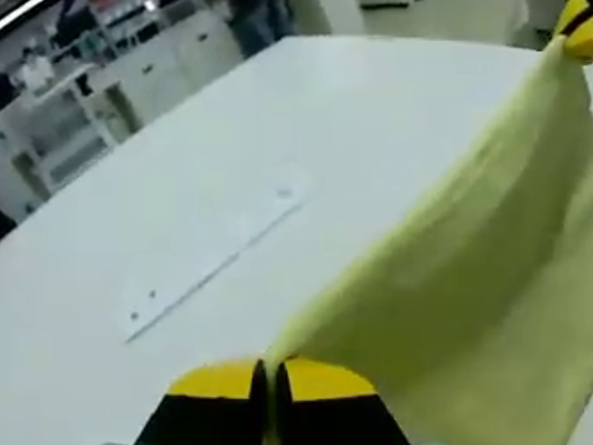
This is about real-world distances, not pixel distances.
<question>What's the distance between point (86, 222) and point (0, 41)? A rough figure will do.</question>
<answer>580 cm</answer>
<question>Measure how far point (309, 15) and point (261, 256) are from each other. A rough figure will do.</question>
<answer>274 cm</answer>
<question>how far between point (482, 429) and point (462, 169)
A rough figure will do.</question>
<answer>15 cm</answer>
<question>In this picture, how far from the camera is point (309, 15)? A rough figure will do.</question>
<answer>260 cm</answer>
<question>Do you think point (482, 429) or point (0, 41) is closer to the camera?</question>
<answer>Point (482, 429)</answer>
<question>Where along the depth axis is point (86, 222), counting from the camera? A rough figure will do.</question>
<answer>60 cm</answer>
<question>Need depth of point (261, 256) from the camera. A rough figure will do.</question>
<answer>40 cm</answer>
